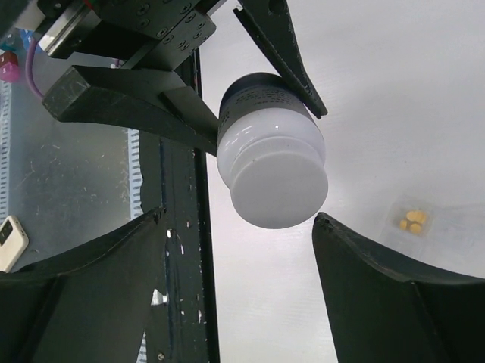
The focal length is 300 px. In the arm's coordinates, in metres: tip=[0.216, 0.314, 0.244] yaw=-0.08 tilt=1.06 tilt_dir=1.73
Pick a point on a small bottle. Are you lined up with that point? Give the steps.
Small bottle: at (270, 140)
Going straight down, the gripper lands at: (314, 219)
Gap right in the image ≈ 0.027 m (measured parallel to the ground, though from here the point appears left of the landing spot)
Gap up in the image ≈ 0.029 m
Image right, in the arm's axes = (cos(yaw), sin(yaw)) = (cos(-0.08), sin(-0.08)) = (0.997, -0.080)
Image up, in the arm's axes = (-sin(yaw), cos(yaw)) = (0.080, 0.997)
Move = gap right × image right + gap up × image up = 0.027 × (0.997, -0.080) + 0.029 × (0.080, 0.997) = (0.029, 0.027) m
Target = tip + move = (0.216, 0.314) + (0.029, 0.027) = (0.245, 0.341) m
Distance to move = √(0.029² + 0.027²) = 0.040 m
Lined up (within 0.02 m)? 0.040 ≥ 0.02, so no
